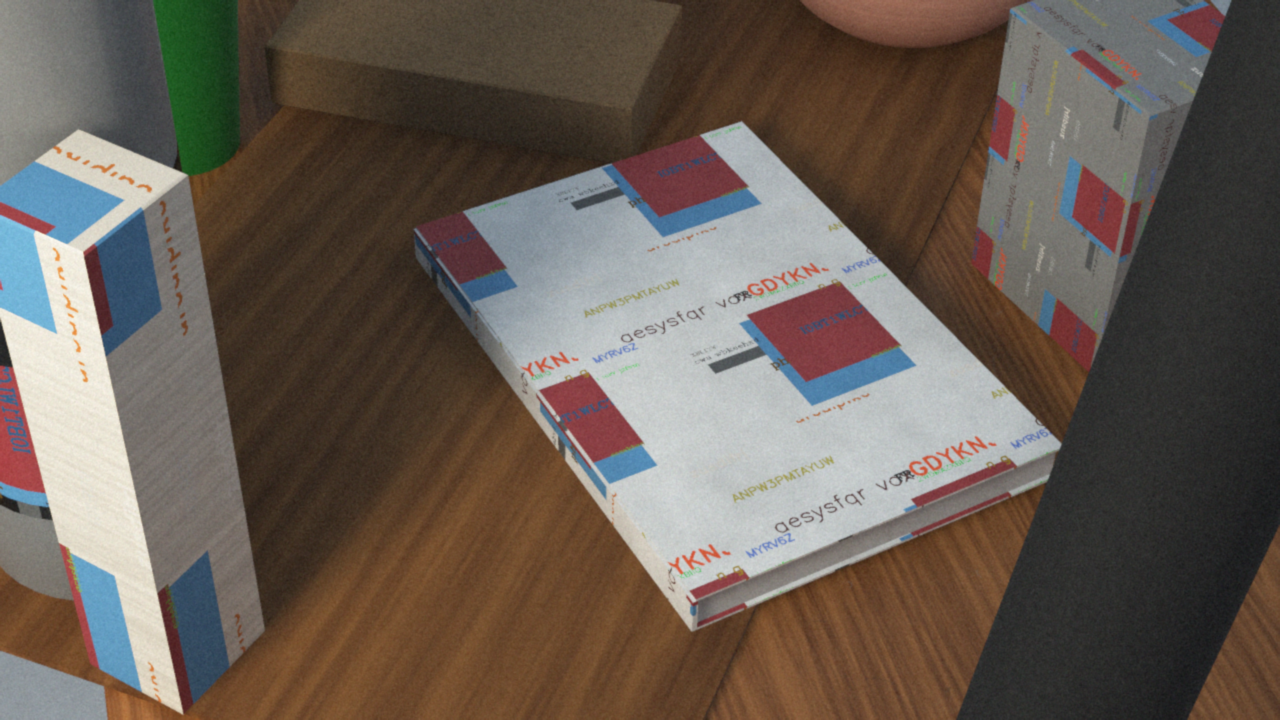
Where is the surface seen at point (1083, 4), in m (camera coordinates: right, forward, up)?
(0.165, 0.775, 0.132)

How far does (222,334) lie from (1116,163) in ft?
1.139

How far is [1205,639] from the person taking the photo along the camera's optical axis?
1.332 ft

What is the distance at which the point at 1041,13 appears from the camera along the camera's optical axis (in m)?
0.770

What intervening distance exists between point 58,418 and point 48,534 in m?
0.100

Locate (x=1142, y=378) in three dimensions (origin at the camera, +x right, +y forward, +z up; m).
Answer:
(0.091, 0.378, -0.003)

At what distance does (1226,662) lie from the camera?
2.306 ft

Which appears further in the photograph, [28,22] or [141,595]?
[141,595]

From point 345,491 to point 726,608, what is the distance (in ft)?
0.483

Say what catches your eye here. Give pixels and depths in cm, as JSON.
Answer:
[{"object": "book", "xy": [730, 369], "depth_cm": 78.1}]

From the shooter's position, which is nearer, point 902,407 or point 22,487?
point 22,487

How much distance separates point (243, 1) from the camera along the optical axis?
0.998 m

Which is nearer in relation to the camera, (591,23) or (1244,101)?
(1244,101)

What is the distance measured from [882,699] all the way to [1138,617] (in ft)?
0.977

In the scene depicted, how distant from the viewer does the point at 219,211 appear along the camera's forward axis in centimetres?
87.3

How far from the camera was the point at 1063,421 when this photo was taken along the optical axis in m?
0.789

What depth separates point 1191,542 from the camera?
0.387m

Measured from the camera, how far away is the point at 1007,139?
80.4 cm
